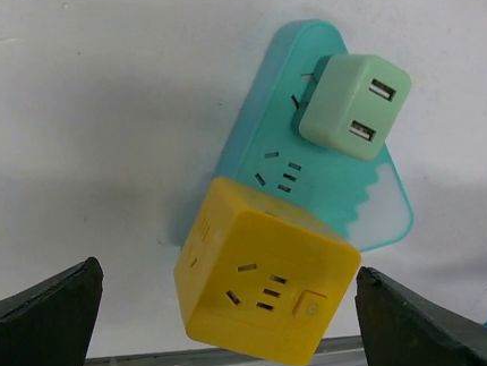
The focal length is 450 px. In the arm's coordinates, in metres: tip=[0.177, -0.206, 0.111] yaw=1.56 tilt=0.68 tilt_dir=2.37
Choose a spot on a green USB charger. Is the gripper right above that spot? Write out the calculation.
Green USB charger: pixel (351, 105)
Spot straight below the gripper: (139, 185)
Error right in the image ≈ 0.067 m
Error up in the image ≈ 0.048 m
Image right, in the arm's axes = (cos(yaw), sin(yaw)) = (cos(1.56), sin(1.56)) = (0.011, 1.000)
Image up, in the arm's axes = (-sin(yaw), cos(yaw)) = (-1.000, 0.011)
Move = error right × image right + error up × image up = 0.067 × (0.011, 1.000) + 0.048 × (-1.000, 0.011) = (-0.047, 0.068) m
Target = tip + move = (0.177, -0.206) + (-0.047, 0.068) = (0.130, -0.138) m
Length of the move = √((-0.047)² + 0.068²) = 0.083 m
Lined up (within 0.02 m)? 0.083 ≥ 0.02, so no
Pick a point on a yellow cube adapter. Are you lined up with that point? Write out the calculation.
Yellow cube adapter: pixel (264, 275)
Spot straight below the gripper: (139, 185)
Error right in the image ≈ 0.023 m
Error up in the image ≈ -0.015 m
Image right, in the arm's axes = (cos(yaw), sin(yaw)) = (cos(1.56), sin(1.56)) = (0.011, 1.000)
Image up, in the arm's axes = (-sin(yaw), cos(yaw)) = (-1.000, 0.011)
Move = error right × image right + error up × image up = 0.023 × (0.011, 1.000) + (-0.015) × (-1.000, 0.011) = (0.015, 0.023) m
Target = tip + move = (0.177, -0.206) + (0.015, 0.023) = (0.192, -0.183) m
Length of the move = √(0.015² + 0.023²) = 0.027 m
Lined up (within 0.02 m)? 0.027 ≥ 0.02, so no
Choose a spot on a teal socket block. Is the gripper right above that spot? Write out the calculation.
Teal socket block: pixel (275, 95)
Spot straight below the gripper: (139, 185)
Error right in the image ≈ 0.060 m
Error up in the image ≈ 0.047 m
Image right, in the arm's axes = (cos(yaw), sin(yaw)) = (cos(1.56), sin(1.56)) = (0.011, 1.000)
Image up, in the arm's axes = (-sin(yaw), cos(yaw)) = (-1.000, 0.011)
Move = error right × image right + error up × image up = 0.060 × (0.011, 1.000) + 0.047 × (-1.000, 0.011) = (-0.046, 0.061) m
Target = tip + move = (0.177, -0.206) + (-0.046, 0.061) = (0.131, -0.145) m
Length of the move = √((-0.046)² + 0.061²) = 0.076 m
Lined up (within 0.02 m)? 0.076 ≥ 0.02, so no
